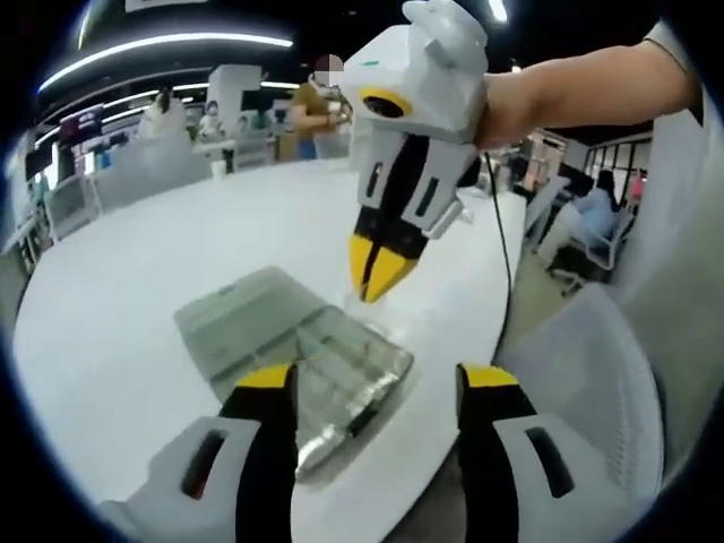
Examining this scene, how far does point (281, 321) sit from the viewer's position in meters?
0.253

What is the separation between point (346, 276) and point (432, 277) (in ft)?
0.504

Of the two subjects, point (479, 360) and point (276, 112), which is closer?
point (479, 360)

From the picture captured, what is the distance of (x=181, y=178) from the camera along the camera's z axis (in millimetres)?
861

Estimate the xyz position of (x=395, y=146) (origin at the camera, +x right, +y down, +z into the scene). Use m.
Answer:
(0.016, -0.082, 0.153)

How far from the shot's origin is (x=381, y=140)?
158 millimetres

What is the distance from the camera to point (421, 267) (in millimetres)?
448

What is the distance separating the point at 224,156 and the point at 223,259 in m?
2.624

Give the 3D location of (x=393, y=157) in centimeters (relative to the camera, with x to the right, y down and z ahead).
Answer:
(1.4, -7.4, 15.5)

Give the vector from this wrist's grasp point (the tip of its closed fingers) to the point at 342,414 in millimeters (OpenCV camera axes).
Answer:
(-21, 67, 37)

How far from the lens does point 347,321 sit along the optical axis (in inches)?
10.02

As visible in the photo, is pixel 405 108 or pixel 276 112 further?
pixel 276 112

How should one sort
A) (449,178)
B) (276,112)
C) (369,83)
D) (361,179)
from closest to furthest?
(369,83) → (449,178) → (361,179) → (276,112)

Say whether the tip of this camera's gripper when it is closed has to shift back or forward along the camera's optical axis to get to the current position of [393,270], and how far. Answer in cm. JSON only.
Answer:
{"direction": "forward", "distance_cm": 3.5}

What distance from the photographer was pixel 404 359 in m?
0.215

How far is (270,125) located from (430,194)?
424.9 cm

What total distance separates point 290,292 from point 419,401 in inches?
7.94

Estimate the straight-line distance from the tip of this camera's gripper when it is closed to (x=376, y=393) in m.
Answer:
0.078

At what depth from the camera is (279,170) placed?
1.026 m

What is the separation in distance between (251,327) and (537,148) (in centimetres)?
545.6

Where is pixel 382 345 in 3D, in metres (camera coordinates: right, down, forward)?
(0.010, 0.080, 0.229)

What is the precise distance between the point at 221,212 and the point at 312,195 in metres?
0.298

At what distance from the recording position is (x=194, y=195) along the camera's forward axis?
677mm

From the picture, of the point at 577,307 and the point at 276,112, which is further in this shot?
the point at 276,112

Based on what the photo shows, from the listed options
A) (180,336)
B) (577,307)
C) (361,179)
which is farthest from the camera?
(180,336)

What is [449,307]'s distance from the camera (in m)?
0.360

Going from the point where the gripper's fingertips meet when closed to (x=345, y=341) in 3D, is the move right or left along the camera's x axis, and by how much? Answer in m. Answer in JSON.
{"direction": "left", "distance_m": 0.024}
